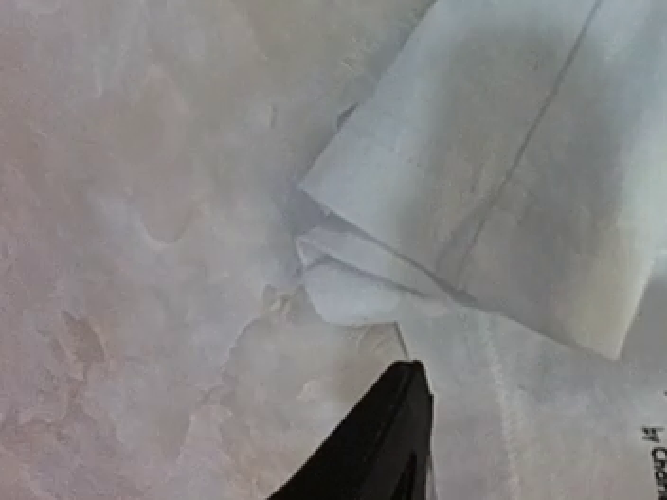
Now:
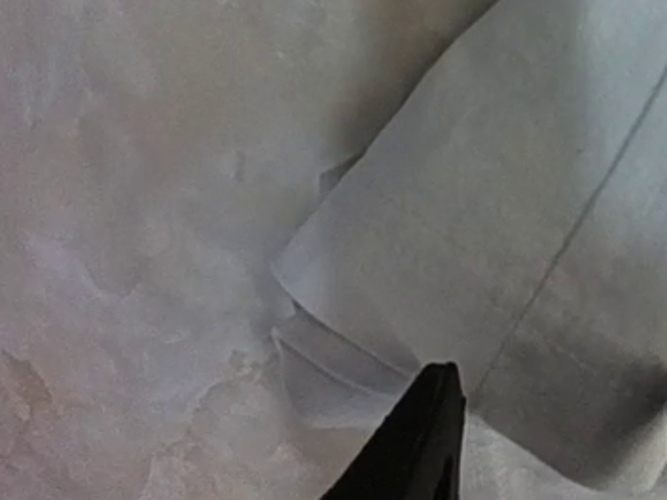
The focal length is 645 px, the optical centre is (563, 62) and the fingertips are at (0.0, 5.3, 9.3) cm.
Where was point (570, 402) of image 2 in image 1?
[537, 267]
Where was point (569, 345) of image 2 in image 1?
[533, 219]
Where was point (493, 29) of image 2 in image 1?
out of view
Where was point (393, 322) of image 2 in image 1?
[396, 213]
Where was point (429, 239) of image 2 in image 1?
[420, 140]
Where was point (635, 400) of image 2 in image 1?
[587, 259]
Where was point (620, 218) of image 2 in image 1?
[568, 113]
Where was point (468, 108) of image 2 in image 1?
[451, 43]
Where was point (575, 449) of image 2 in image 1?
[543, 307]
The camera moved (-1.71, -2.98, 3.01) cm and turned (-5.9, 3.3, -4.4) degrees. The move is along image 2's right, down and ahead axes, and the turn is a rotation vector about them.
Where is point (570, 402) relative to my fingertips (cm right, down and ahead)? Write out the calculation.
Match in image 1: (537, 267)
Lens distortion: too large to triangulate
Estimated depth ≈ 9.9 cm
Right of the camera ≈ 0.1 cm
Down from the camera ≈ 5.8 cm
Offset = (right, down, depth) - fingertips = (0.1, 5.8, 9.9) - (0.0, 5.3, 9.3) = (0.1, 0.5, 0.6) cm
Between the fingers? yes
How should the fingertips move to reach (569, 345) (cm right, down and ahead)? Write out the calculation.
Match in image 1: (533, 219)
Lens distortion: large, but it mostly cancels out here
Without the rotation = (533, 219) rotated by (5.9, -3.3, 4.4) degrees = (487, 147)
Parallax in y = 147 - 345 = -198 px
Pixels from centre = 147 - 62 = 85 px
Depth = (focal length * move down - pixels from centre * move ahead) / parallax = (645 * (-2.98) - 85 * 3.01) / (-198) = (-1922.1 - 255.85) / (-198) = -2177.95 / (-198) = 11.0 cm
Right of the camera ≈ 0.1 cm
Down from the camera ≈ 5.2 cm
Offset = (right, down, depth) - fingertips = (0.1, 5.2, 11.0) - (0.0, 5.3, 9.3) = (0.1, -0.1, 1.7) cm
Between the fingers? no
